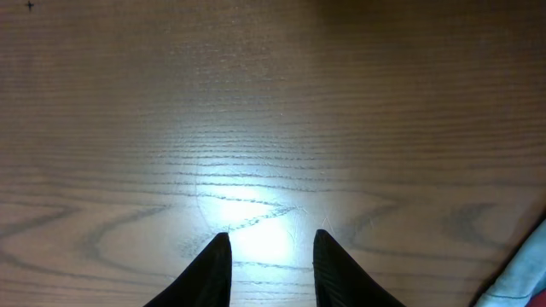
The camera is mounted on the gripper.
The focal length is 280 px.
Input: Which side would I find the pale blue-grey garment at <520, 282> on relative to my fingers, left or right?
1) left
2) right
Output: 2
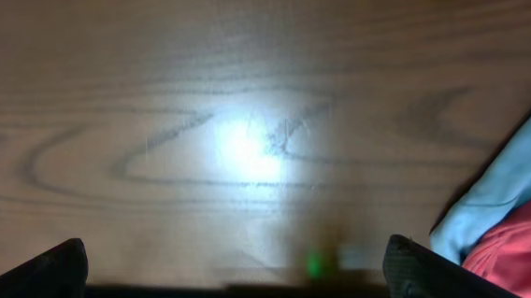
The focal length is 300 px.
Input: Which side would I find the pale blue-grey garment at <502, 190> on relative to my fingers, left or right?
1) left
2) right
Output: 2
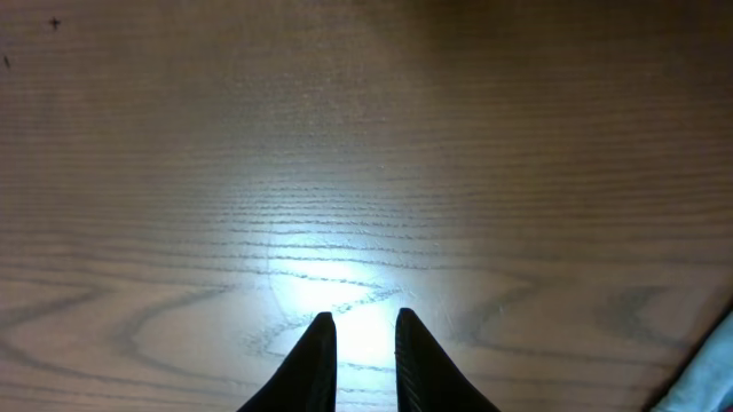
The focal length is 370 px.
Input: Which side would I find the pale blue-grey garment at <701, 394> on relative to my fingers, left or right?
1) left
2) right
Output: 2
